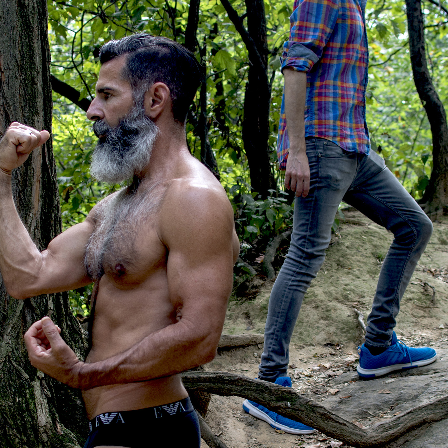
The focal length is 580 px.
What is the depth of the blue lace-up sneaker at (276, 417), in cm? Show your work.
Edges: (279, 376), (308, 434)
Physical span across the line of sight ≈ 32.0 cm
Span in pixels = √((308 - 279)² + (434 - 376)²) = 65 px
Distance from the camera = focal length × physical span / span in pixels = 580 × 32.0 / 65 = 285.5 cm
